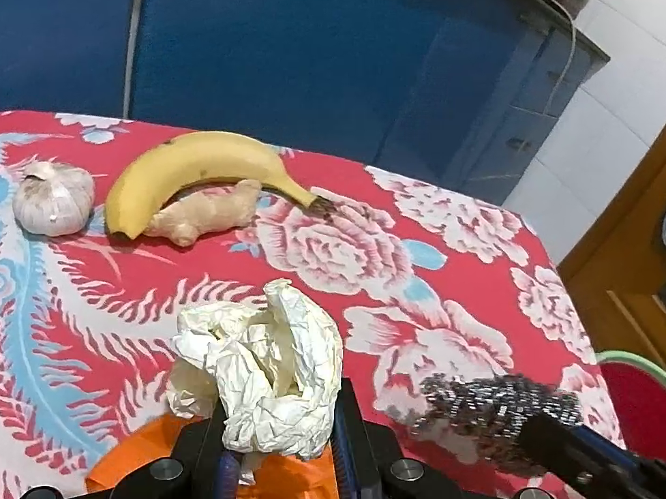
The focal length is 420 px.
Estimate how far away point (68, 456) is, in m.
0.158
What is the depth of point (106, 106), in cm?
42.5
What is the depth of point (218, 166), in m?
0.290
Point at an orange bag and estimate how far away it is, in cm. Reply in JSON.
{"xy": [291, 486], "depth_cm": 15.5}
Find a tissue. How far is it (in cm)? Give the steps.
Position in the image: (272, 363)
Endpoints: (179, 357), (341, 374)
Size in pixels = √((341 − 179)² + (374 − 357)²) = 163 px
Physical size ≈ 4.4 cm
Distance from the camera = focal length × physical size ÷ size in pixels = 420 × 4.4 ÷ 163 = 11.3 cm
